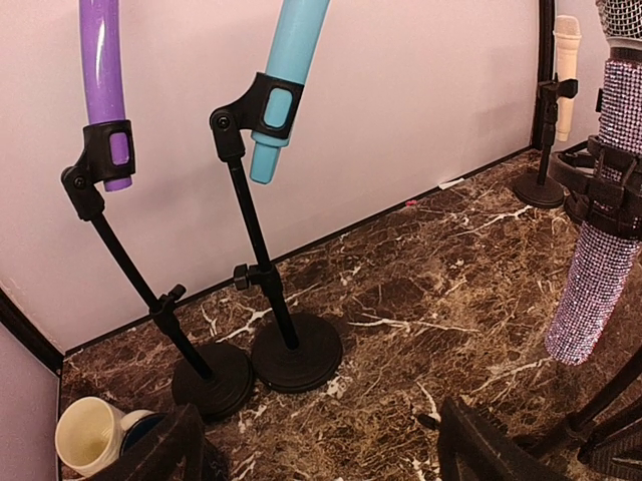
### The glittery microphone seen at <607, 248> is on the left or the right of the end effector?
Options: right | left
right

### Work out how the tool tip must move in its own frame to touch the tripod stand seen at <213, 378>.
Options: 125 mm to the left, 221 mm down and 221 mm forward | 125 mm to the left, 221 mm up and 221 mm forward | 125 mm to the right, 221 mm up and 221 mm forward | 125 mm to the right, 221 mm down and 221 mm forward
125 mm to the left, 221 mm down and 221 mm forward

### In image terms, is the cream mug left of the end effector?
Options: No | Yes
Yes

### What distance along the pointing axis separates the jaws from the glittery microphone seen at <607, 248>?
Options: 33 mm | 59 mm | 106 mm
59 mm

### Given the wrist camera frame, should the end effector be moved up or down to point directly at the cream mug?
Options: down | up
down

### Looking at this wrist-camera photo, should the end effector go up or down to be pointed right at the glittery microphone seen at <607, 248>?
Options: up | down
up

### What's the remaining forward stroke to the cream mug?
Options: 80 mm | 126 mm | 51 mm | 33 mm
126 mm

